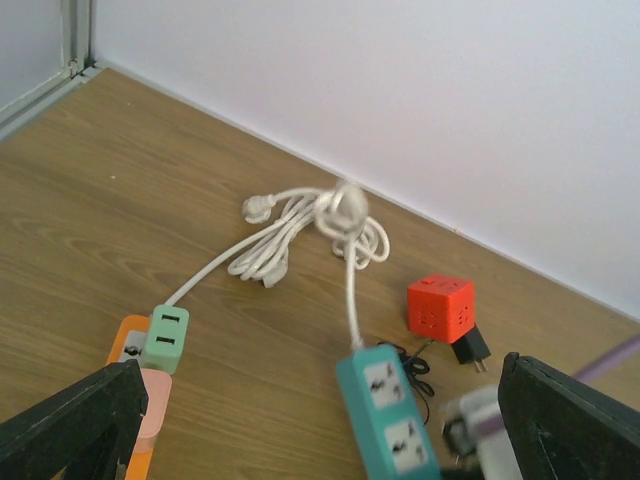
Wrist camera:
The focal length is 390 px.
Operator: Which of the point at column 52, row 442 and the point at column 268, row 144 is at the greater distance from the camera?
Robot: the point at column 268, row 144
Operator: Tell me the distance from the camera to the point at column 562, row 246. (Unit: millimeters) A rough figure will do.
Robot: approx. 693 mm
Operator: What's the z-distance of the point at column 57, row 84 from the camera? (Unit: millimeters) A rough figure will do.
Robot: approx. 530 mm
Operator: In this picture, how far from the camera is the point at column 401, row 321? (Unit: millimeters) A rough figure will do.
Robot: approx. 491 mm
Operator: How far does the point at column 545, row 190 lie from the point of view of this shot? (Unit: millimeters) A rough figure will do.
Robot: approx. 617 mm
Operator: Give me the direct distance from the point at column 52, row 442 to the point at column 562, row 246. (Unit: millimeters) A rough figure will do.
Robot: approx. 791 mm
